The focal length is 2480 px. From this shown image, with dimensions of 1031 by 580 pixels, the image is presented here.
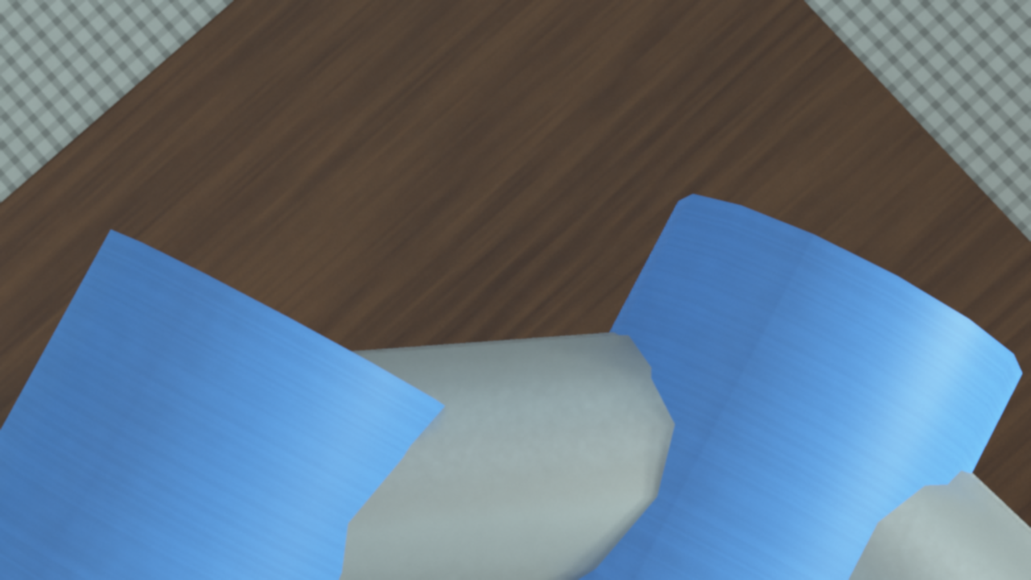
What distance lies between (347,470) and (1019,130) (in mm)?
1117

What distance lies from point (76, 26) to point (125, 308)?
44.90 inches

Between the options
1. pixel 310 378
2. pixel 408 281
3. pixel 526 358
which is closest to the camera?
pixel 310 378

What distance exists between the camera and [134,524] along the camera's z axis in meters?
0.587

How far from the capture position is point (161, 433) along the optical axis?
590 mm

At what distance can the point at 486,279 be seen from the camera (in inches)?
41.21

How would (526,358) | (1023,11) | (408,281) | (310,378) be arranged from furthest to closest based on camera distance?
(1023,11) > (408,281) > (526,358) > (310,378)

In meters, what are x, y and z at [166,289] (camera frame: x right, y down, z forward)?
(-0.084, 0.000, 0.599)

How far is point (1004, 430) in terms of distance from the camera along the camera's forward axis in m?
1.019

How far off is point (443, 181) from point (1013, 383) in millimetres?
432

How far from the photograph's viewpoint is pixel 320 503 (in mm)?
599

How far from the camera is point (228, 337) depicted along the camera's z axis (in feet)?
1.942

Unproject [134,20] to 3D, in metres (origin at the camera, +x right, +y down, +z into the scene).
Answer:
(-0.262, -0.185, 1.706)

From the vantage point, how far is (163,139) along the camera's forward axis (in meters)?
1.068

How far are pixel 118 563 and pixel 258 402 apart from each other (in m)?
0.050

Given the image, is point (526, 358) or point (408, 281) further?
point (408, 281)

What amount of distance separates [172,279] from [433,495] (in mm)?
83

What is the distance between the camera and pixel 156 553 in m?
0.586

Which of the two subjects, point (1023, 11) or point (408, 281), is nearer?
point (408, 281)

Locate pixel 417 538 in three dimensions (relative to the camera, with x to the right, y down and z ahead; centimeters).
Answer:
(-2.4, 6.1, 61.1)

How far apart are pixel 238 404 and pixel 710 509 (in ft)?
0.398

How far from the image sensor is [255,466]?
1.939 ft
